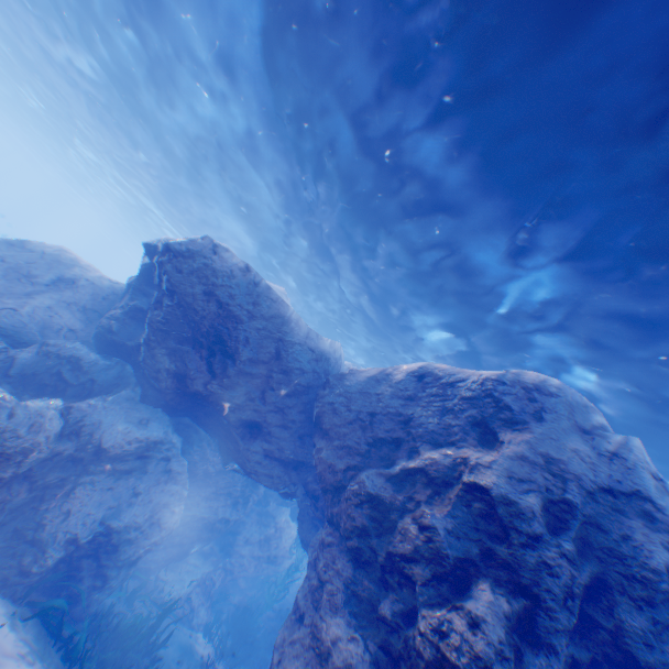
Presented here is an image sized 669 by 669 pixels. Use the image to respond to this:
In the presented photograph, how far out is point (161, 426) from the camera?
856 centimetres

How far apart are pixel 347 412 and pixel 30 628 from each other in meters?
6.85

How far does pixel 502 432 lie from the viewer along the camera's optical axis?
579 centimetres

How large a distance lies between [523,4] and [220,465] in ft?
40.2

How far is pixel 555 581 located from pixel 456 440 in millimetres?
2279

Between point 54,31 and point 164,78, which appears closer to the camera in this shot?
point 164,78

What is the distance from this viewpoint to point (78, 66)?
16.4 metres

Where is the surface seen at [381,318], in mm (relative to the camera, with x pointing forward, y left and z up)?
(16013, -2144, 734)

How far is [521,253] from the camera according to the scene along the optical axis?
8.12 metres

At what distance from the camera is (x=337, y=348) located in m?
9.49

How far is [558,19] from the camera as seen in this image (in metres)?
4.68

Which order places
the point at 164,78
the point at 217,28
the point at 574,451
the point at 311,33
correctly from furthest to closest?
the point at 164,78
the point at 217,28
the point at 311,33
the point at 574,451

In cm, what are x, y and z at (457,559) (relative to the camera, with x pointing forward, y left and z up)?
(483, -168, -307)

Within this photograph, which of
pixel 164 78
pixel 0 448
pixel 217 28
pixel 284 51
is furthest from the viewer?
pixel 164 78

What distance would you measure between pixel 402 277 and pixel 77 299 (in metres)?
9.63

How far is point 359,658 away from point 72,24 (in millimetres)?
21506

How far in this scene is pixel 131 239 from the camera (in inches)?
2022

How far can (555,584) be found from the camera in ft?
14.1

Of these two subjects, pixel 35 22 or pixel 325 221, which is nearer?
pixel 325 221

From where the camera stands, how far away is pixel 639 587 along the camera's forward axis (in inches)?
171

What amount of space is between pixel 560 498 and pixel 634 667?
6.35ft

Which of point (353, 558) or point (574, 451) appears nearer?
point (574, 451)

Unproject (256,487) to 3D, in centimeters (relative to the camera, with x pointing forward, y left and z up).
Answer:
(1235, 268, -531)
